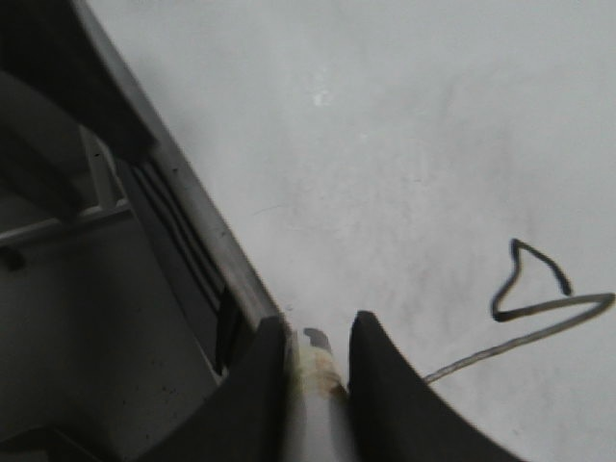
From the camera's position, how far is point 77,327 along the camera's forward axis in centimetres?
98.4

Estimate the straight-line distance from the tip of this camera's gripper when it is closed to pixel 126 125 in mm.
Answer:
117

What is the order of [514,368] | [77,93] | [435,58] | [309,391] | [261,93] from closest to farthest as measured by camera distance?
1. [309,391]
2. [77,93]
3. [514,368]
4. [435,58]
5. [261,93]

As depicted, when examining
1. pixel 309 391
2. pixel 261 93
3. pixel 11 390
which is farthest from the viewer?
pixel 11 390

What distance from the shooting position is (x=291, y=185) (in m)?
0.288

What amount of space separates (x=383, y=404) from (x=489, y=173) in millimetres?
188

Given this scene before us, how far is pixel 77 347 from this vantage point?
977 millimetres

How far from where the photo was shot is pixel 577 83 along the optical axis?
22.5cm

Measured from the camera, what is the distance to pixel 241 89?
32.3cm

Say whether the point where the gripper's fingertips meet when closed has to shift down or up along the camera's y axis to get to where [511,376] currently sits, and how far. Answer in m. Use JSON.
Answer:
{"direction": "down", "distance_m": 0.040}

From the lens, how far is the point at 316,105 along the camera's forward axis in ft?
0.944

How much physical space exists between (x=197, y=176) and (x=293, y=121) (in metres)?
0.078

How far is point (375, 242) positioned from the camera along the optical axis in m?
0.257

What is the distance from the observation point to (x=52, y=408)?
3.148 feet

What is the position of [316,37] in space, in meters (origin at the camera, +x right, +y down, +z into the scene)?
(0.003, -0.116, 0.298)

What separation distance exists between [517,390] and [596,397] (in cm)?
3.1

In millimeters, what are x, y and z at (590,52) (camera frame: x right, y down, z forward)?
(132, -79, 224)

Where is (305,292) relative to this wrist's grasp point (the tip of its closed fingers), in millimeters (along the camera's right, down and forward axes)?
(-4, 9, 153)

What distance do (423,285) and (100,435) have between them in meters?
0.927

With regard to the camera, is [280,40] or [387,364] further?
[280,40]

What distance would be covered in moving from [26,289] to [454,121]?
3.386 feet

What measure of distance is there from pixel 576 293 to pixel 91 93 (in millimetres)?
218

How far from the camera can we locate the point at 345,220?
26.7 cm

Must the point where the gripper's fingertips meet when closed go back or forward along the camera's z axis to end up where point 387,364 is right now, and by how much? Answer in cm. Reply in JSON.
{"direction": "back", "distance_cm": 3.1}

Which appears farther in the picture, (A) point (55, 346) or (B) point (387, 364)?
(A) point (55, 346)

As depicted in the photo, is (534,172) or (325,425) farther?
(534,172)

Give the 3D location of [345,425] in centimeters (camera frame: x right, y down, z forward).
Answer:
(0.5, 3.0, 6.9)
